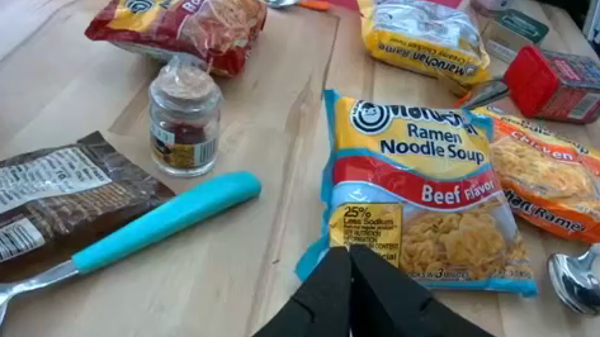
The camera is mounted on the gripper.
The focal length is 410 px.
* **range to the spot at (221, 276):** 213 mm
* **range to the spot at (386, 109):** 230 mm
* **further back: the spot at (203, 273) or the spot at (494, 133):** the spot at (494, 133)
* **sensor-to-spot at (155, 267) distance:** 208 mm
